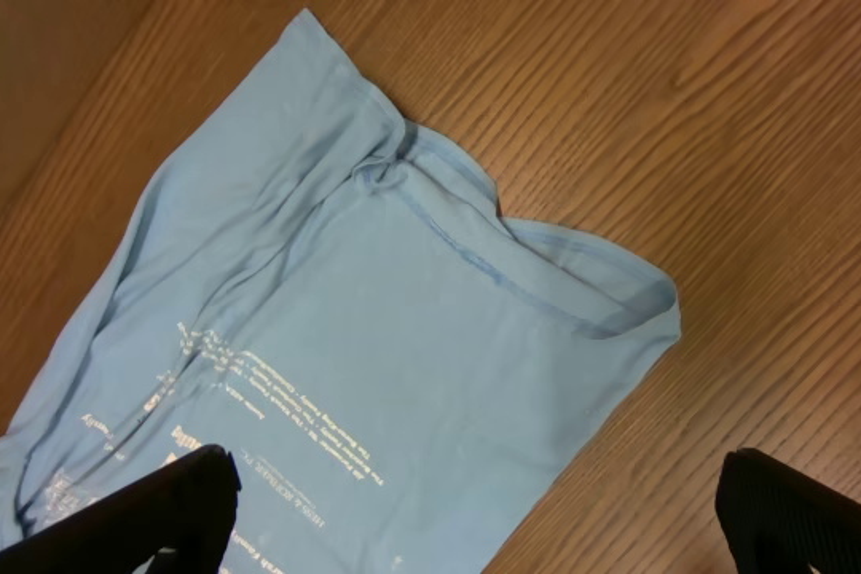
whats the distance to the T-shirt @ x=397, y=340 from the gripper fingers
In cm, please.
approx. 31.1 cm
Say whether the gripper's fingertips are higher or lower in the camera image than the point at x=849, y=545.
higher
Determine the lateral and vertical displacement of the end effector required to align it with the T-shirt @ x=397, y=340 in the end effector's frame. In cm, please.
left by 6.3 cm and down by 13.4 cm
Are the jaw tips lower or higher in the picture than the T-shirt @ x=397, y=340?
lower
